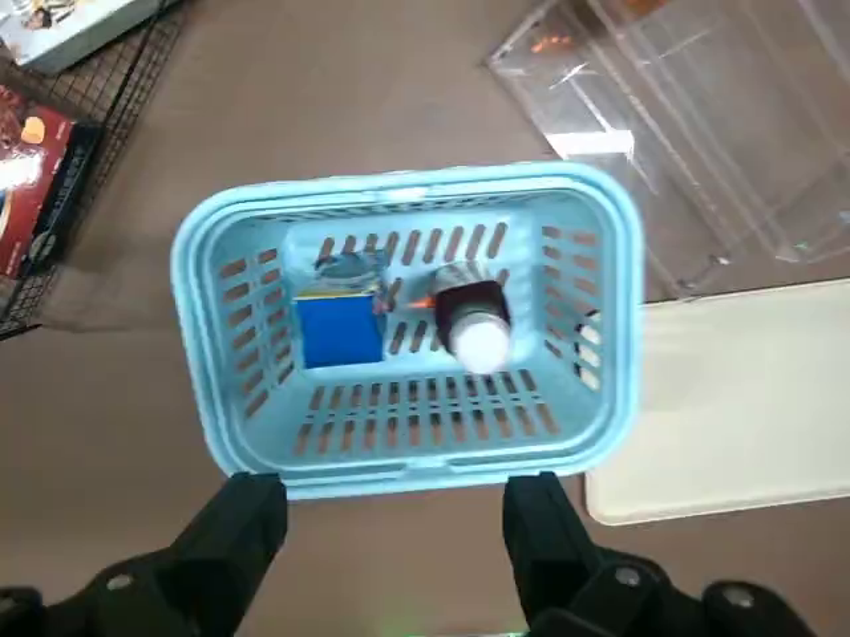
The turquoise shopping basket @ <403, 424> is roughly 32 cm across.
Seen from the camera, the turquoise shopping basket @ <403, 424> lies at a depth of 45 cm.
